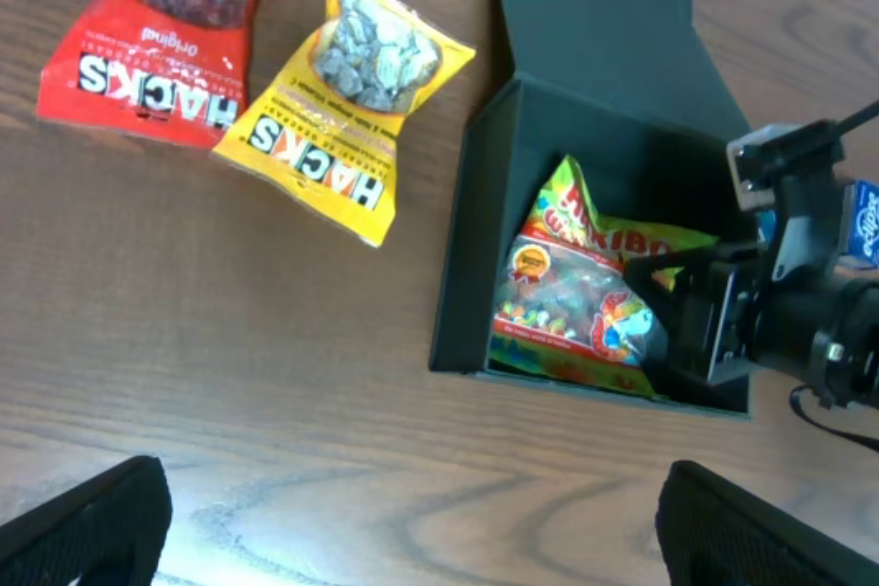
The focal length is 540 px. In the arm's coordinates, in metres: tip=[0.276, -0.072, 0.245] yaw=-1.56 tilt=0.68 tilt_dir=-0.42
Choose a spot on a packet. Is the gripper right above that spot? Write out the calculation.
Packet: pixel (147, 66)
Spot straight below the gripper: (277, 408)
Error right in the image ≈ -0.087 m
Error up in the image ≈ 0.198 m
Image right, in the arm's axes = (cos(yaw), sin(yaw)) = (cos(-1.56), sin(-1.56)) = (0.011, -1.000)
Image up, in the arm's axes = (-sin(yaw), cos(yaw)) = (1.000, 0.011)
Move = error right * image right + error up * image up = -0.087 * (0.011, -1.000) + 0.198 * (1.000, 0.011) = (0.197, 0.089) m
Goal = tip + move = (0.276, -0.072) + (0.197, 0.089) = (0.473, 0.017) m
Distance to move = sqrt(0.197^2 + 0.089^2) = 0.216 m
Lined up (within 0.02 m)? 0.216 >= 0.02, so no
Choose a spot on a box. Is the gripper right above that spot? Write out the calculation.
Box: pixel (615, 99)
Spot straight below the gripper: (277, 408)
Error right in the image ≈ 0.196 m
Error up in the image ≈ 0.200 m
Image right, in the arm's axes = (cos(yaw), sin(yaw)) = (cos(-1.56), sin(-1.56)) = (0.011, -1.000)
Image up, in the arm's axes = (-sin(yaw), cos(yaw)) = (1.000, 0.011)
Move = error right * image right + error up * image up = 0.196 * (0.011, -1.000) + 0.200 * (1.000, 0.011) = (0.202, -0.194) m
Goal = tip + move = (0.276, -0.072) + (0.202, -0.194) = (0.478, -0.266) m
Distance to move = sqrt(0.202^2 + (-0.194)^2) = 0.280 m
Lined up (within 0.02 m)? 0.280 >= 0.02, so no
